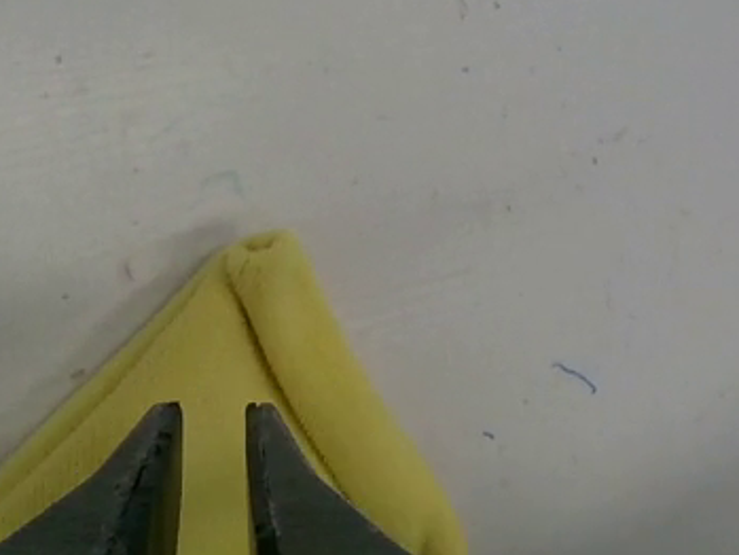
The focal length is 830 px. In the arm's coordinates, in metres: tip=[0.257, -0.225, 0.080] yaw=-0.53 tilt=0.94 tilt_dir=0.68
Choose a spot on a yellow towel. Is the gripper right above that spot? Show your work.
Yellow towel: at (250, 333)
Going straight down, the gripper lands at: (113, 378)
Gap right in the image ≈ 0.039 m
Gap up in the image ≈ 0.011 m
Image right, in the arm's axes = (cos(yaw), sin(yaw)) = (cos(-0.53), sin(-0.53)) = (0.863, -0.506)
Image up, in the arm's axes = (-sin(yaw), cos(yaw)) = (0.506, 0.863)
Move = gap right * image right + gap up * image up = 0.039 * (0.863, -0.506) + 0.011 * (0.506, 0.863) = (0.039, -0.010) m
Target = tip + move = (0.257, -0.225) + (0.039, -0.010) = (0.296, -0.235) m
Distance to move = sqrt(0.039^2 + (-0.010)^2) = 0.040 m
Lined up (within 0.02 m)? 0.040 >= 0.02, so no
